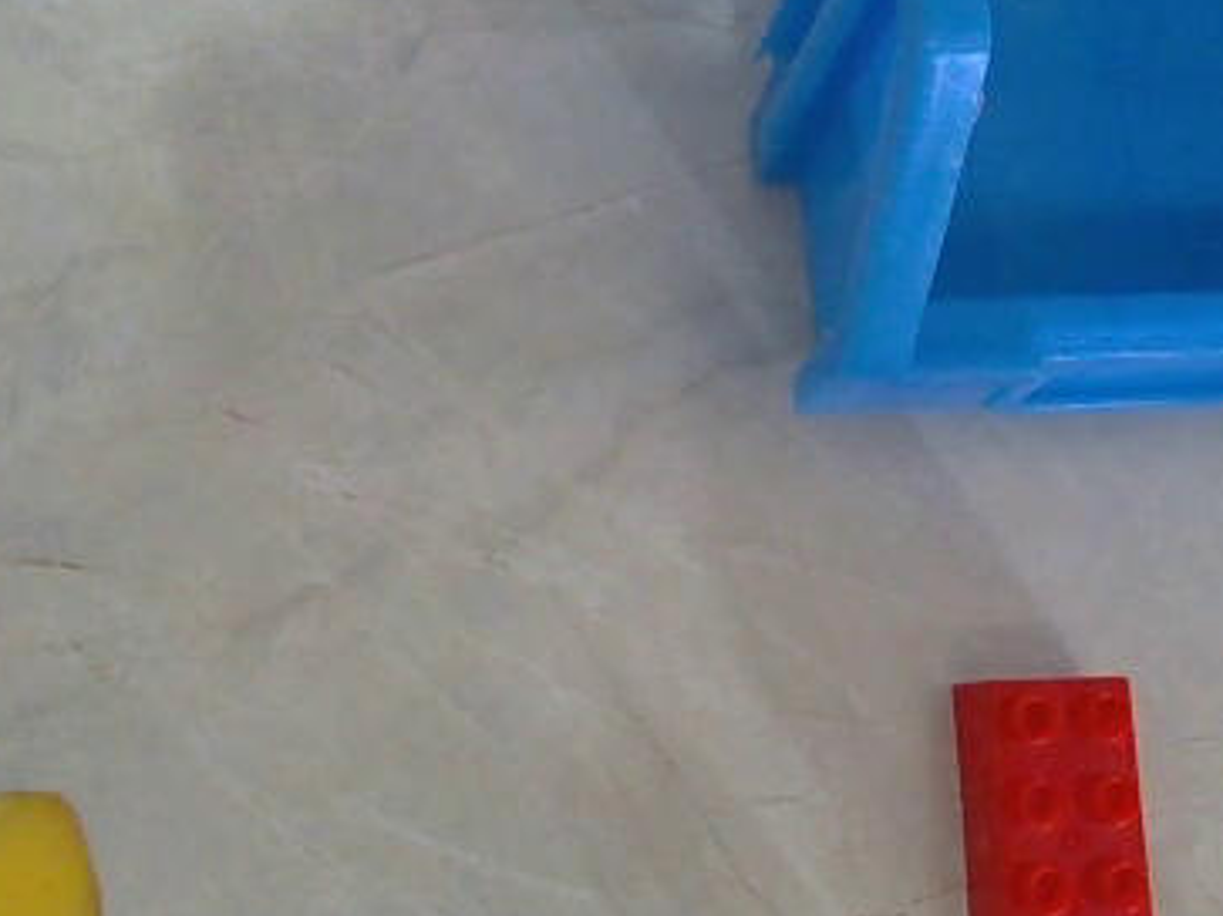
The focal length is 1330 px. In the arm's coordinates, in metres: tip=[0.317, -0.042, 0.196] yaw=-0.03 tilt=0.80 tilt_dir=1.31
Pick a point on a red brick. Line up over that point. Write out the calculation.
Red brick: at (1056, 846)
Where the gripper would land: (540, 824)
Error right in the picture ≈ 0.098 m
Error up in the picture ≈ -0.004 m
Picture right, in the arm's axes = (cos(yaw), sin(yaw)) = (cos(-0.03), sin(-0.03)) = (1.000, -0.030)
Picture up, in the arm's axes = (-sin(yaw), cos(yaw)) = (0.030, 1.000)
Move = error right × picture right + error up × picture up = 0.098 × (1.000, -0.030) + (-0.004) × (0.030, 1.000) = (0.098, -0.007) m
Goal = tip + move = (0.317, -0.042) + (0.098, -0.007) = (0.415, -0.049) m
Length of the move = √(0.098² + (-0.007)²) = 0.098 m
Lined up to begin with (within 0.02 m)? 0.098 ≥ 0.02, so no
